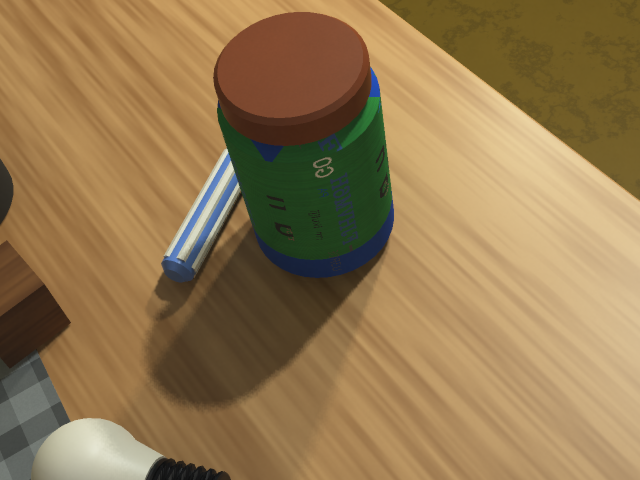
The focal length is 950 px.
Camera-to-spot at (x=173, y=83) range? (in centimeters) Digits only. 51.0
Camera-to-screwdriver near (x=202, y=222) range? (in centimeters) Digits only. 43.3
Camera-to-spot at (x=633, y=253) range? (in centimeters) Digits only. 41.3
Camera-to-jar near (x=307, y=142) range? (in centimeters) Digits only. 35.0
Camera-to-spot at (x=173, y=415) range? (in centimeters) Digits only. 39.7
Camera-to-spot at (x=556, y=346) range? (in centimeters) Digits only. 39.2
How far is the screwdriver near (x=202, y=222) located from the spot at (x=379, y=185)? (in centimeters) Digits only. 8.9
From the camera, how far is the spot at (x=379, y=185)? (in centimeters) Digits only. 39.3
